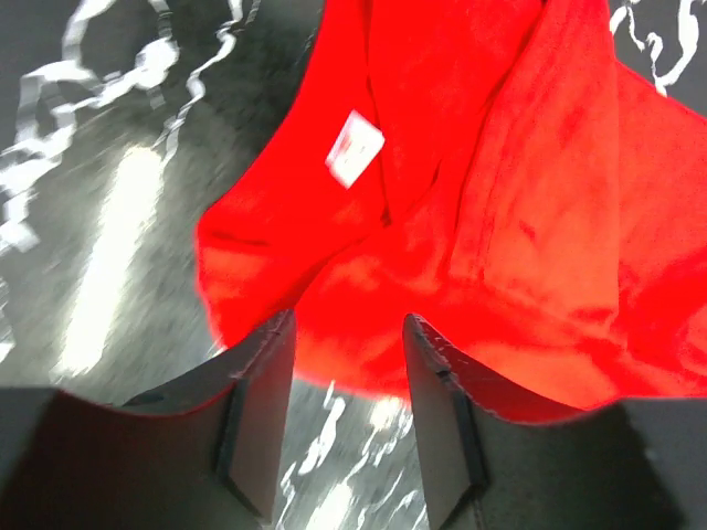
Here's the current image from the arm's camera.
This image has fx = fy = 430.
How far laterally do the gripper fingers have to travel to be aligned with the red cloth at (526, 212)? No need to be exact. right 9 centimeters
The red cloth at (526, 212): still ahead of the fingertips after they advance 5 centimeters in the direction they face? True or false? true
